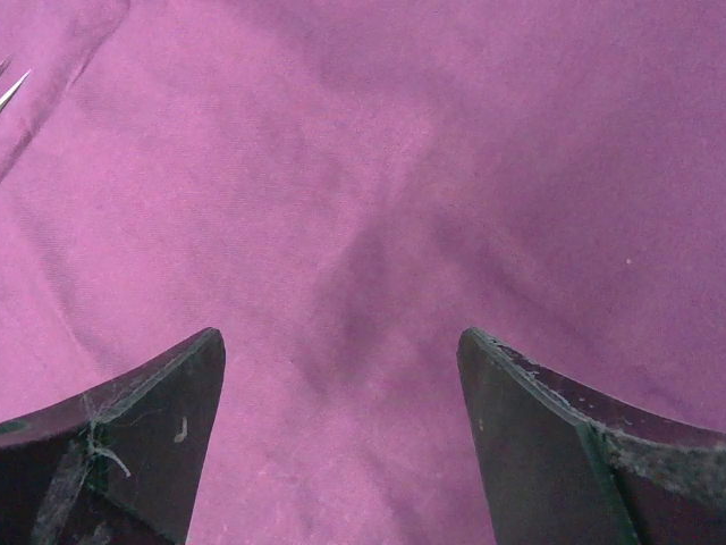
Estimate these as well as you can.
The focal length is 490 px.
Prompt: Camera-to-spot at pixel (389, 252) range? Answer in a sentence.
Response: I'd say 22.6 centimetres.

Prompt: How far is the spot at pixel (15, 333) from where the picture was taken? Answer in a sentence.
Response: The camera is 25.4 centimetres from the spot at pixel (15, 333).

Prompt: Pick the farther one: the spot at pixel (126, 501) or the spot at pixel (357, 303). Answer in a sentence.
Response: It's the spot at pixel (357, 303).

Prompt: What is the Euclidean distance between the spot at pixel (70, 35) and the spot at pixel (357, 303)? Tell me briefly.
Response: Around 21.4 centimetres.

